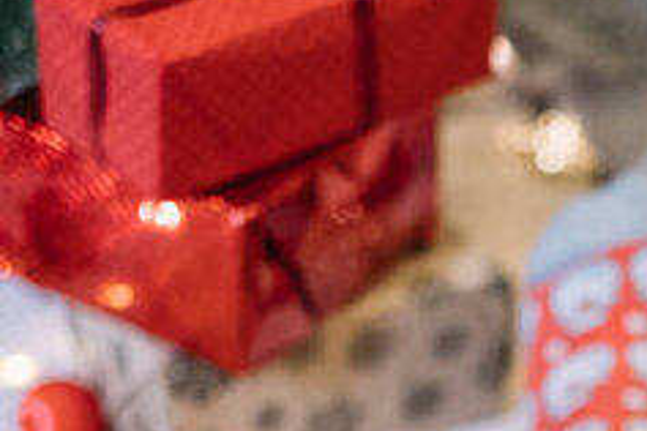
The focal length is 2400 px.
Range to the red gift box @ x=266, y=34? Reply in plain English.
Maybe 111.7 centimeters.
